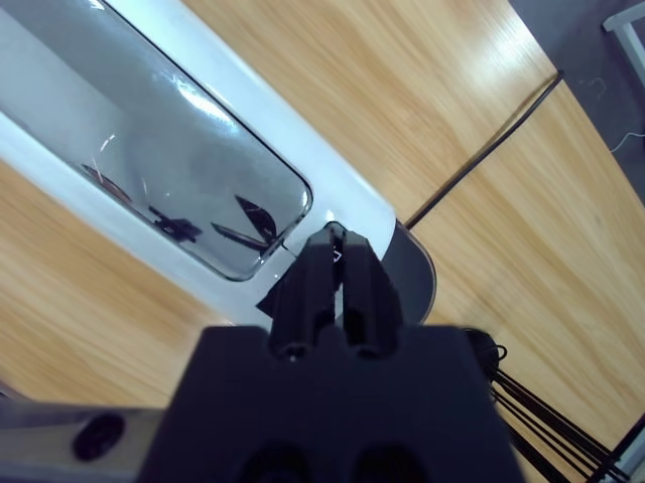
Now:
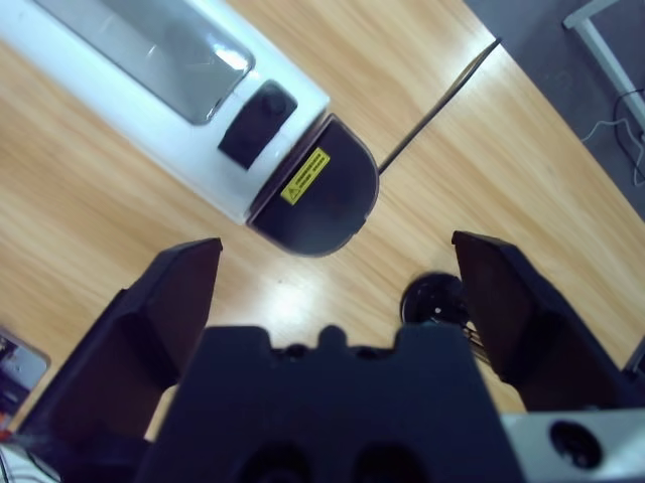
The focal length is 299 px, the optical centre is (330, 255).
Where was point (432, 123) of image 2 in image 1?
[479, 167]
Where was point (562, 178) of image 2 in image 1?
[610, 229]
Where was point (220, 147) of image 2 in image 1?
[260, 305]
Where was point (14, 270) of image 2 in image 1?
[7, 320]
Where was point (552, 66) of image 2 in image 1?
[587, 71]
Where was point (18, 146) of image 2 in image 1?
[7, 183]
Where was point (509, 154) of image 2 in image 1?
[558, 202]
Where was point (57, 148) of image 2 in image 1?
hidden
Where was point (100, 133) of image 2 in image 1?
hidden
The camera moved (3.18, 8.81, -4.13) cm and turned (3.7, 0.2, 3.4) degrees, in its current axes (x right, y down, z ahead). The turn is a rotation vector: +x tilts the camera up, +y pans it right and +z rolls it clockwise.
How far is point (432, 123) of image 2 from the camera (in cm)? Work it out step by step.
Same point in image 1: (479, 167)
Lens distortion: small
Without the rotation = (479, 167) rotated by (-3.7, -0.2, -3.4) degrees = (470, 179)
Shift in y = 179 − 123 = 56 px
Pixels from centre = 179 − 255 = -76 px
Depth = (focal length × move down − pixels from centre × move ahead) ÷ shift = (299 × 8.81 − (-76) × (-4.13)) ÷ 56 = (2634.19 − 313.88) ÷ 56 = 2320.31 ÷ 56 = 41.4 cm
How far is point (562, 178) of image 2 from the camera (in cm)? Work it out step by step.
Same point in image 1: (610, 229)
Lens distortion: small
Without the rotation = (610, 229) rotated by (-3.7, -0.2, -3.4) degrees = (605, 232)
Shift in y = 232 − 178 = 54 px
Pixels from centre = 232 − 255 = -23 px
Depth = (focal length × move down − pixels from centre × move ahead) ÷ shift = (299 × 8.81 − (-23) × (-4.13)) ÷ 54 = (2634.19 − 94.99) ÷ 54 = 2539.2 ÷ 54 = 47.0 cm
